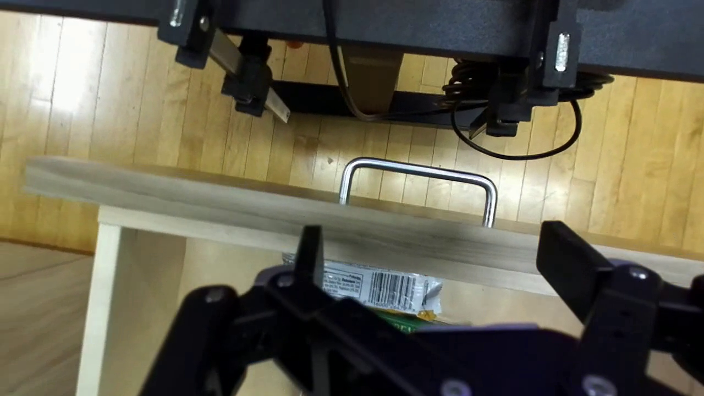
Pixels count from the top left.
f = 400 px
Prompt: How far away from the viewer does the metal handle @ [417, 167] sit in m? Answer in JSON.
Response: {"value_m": 0.279}

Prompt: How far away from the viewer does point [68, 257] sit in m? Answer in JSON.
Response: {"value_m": 0.920}

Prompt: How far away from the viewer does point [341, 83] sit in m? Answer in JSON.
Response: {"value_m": 0.274}

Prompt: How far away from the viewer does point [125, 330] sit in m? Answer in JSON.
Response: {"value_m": 0.252}

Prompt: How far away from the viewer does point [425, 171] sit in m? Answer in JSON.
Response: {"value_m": 0.278}

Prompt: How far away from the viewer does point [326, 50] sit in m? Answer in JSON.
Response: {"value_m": 1.002}

